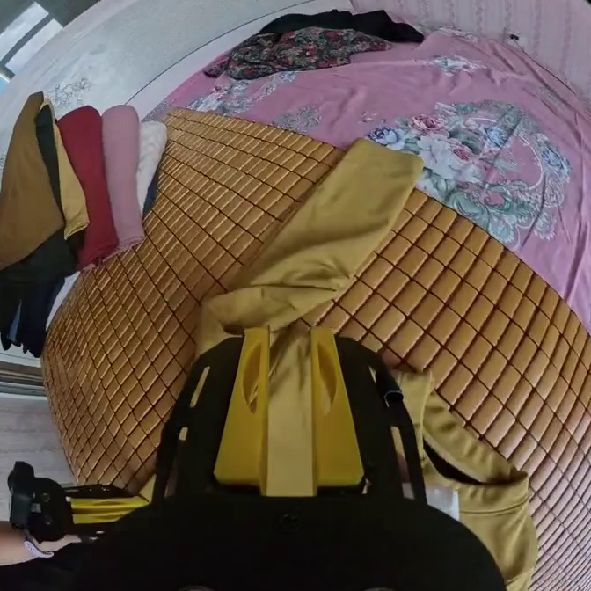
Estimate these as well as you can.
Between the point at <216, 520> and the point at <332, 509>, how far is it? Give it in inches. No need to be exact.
Just about 1 in.
